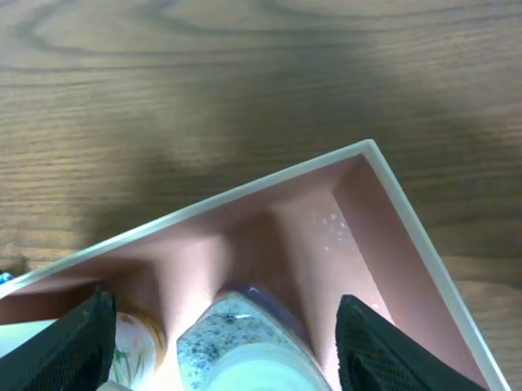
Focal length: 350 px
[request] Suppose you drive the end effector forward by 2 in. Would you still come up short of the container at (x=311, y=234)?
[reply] Yes
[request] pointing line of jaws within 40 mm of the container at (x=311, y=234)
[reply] No
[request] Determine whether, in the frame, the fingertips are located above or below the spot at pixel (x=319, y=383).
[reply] Above
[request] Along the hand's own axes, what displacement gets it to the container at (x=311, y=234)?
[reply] Right 2.2 in, down 2.0 in and forward 5.1 in
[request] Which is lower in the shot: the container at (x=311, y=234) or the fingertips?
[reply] The fingertips
